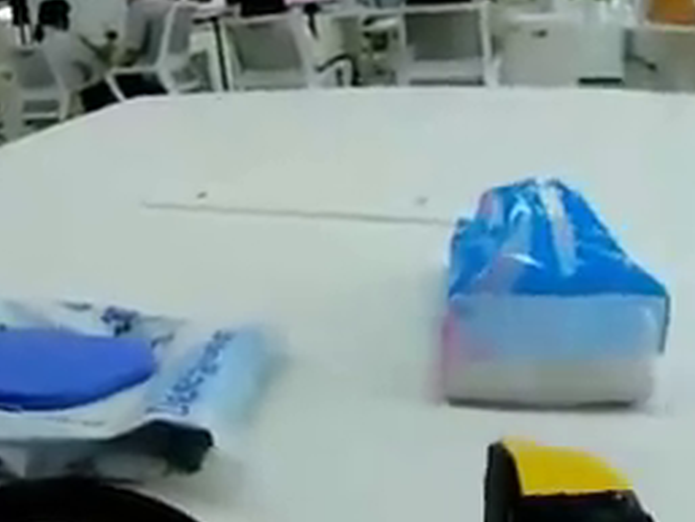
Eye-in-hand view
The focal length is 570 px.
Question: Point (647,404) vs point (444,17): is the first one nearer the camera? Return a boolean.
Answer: true

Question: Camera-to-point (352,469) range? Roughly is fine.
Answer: 22 cm

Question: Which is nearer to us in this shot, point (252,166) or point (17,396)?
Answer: point (17,396)

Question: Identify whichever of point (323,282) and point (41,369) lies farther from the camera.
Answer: point (323,282)

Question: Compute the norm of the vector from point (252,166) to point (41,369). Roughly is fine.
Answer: 40 cm

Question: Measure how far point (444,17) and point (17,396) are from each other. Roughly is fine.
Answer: 233 cm

